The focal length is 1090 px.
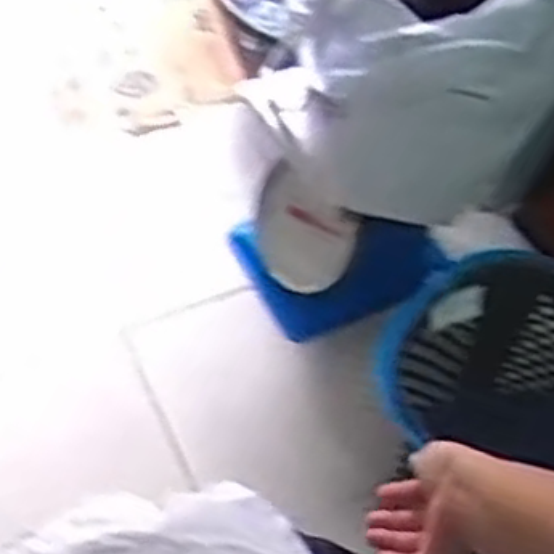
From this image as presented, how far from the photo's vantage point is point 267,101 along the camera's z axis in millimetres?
1613

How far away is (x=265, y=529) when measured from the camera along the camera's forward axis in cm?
101.3

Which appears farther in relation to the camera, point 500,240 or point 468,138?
point 500,240

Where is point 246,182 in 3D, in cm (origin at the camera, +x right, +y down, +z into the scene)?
(-5.3, -16.4, 189.0)

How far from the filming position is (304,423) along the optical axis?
1647mm

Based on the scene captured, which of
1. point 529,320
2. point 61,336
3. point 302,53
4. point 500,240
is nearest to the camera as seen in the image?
point 529,320

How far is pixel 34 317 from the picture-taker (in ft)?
5.729

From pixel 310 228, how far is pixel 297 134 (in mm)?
221

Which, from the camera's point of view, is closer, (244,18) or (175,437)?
(175,437)

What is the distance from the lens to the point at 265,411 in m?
1.640

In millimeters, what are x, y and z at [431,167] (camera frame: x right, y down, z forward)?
(190, -136, 1381)

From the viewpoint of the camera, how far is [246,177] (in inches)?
74.52

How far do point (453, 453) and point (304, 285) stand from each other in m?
1.014

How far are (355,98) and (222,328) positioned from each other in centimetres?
49.2

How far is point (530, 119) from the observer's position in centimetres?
140.7

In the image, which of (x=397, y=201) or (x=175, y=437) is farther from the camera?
(x=175, y=437)

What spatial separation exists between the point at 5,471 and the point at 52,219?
444 millimetres

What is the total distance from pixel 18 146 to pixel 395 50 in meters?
0.879

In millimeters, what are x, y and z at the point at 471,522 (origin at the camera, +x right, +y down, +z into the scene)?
(120, 153, 691)

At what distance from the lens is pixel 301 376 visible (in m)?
1.659

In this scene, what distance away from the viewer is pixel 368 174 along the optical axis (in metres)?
1.386

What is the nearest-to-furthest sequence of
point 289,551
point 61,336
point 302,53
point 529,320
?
point 289,551 → point 529,320 → point 302,53 → point 61,336

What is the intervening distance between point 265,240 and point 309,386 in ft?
0.826
